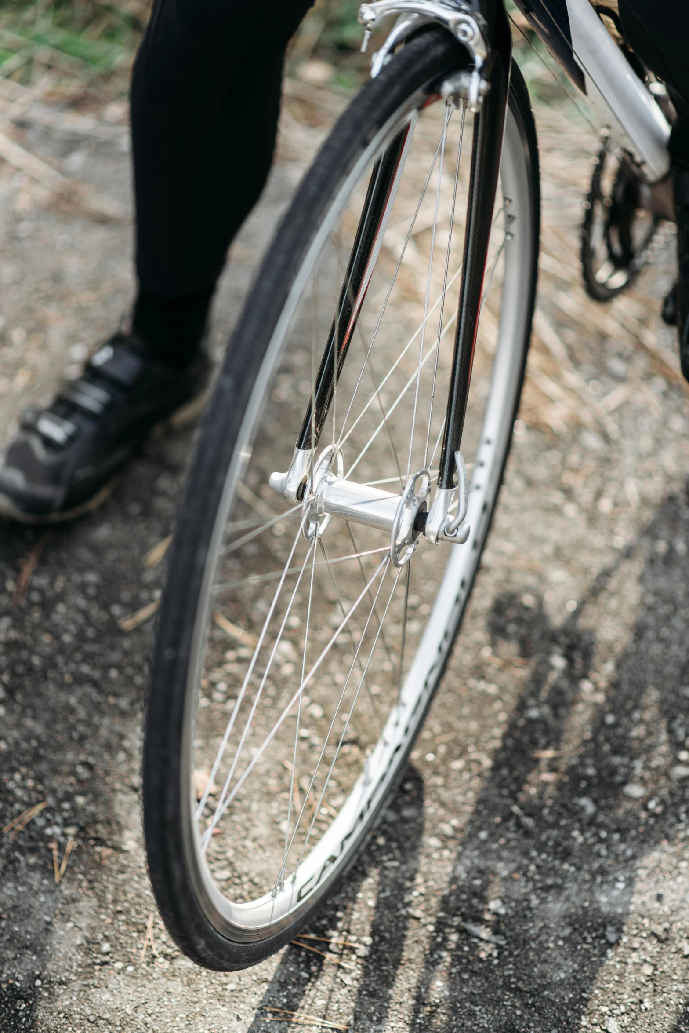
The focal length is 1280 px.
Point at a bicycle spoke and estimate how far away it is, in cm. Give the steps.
Position in the image: (349, 716)
Opposite edges: (297, 865), (400, 569)
Span in the image = √((400 - 297)² + (865 - 569)²) = 313 px
Real span ≈ 22.7 cm
Distance from the camera = focal length · real span / span in the image = 1280 · 22.7 / 313 = 92.8 cm
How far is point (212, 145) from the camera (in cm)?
100.2
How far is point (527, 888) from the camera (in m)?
0.974
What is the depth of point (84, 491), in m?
1.170
